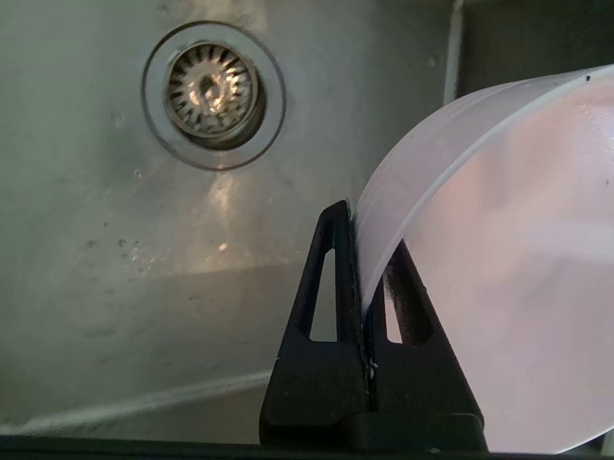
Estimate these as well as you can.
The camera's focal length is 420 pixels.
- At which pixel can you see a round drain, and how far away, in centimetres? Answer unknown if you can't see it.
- <213, 90>, 35.5 centimetres
